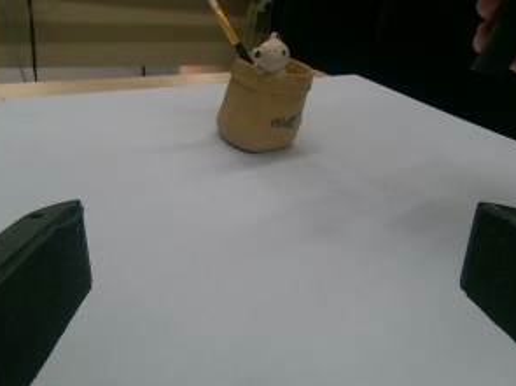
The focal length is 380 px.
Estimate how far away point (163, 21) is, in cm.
163.9
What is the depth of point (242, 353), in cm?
18.5
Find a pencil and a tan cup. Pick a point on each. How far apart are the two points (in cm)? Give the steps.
Pencil: pixel (230, 32), depth ≈ 33.3 cm
Tan cup: pixel (259, 114), depth ≈ 34.5 cm
Gap across the image ≈ 7.5 cm
Depth gap = 34.5 − 33.3 = 1.2 cm
Distance = √(gap across the image² + depth gap²) = √(7.5² + 1.2²) = 7.6 cm
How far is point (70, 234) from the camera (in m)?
0.08
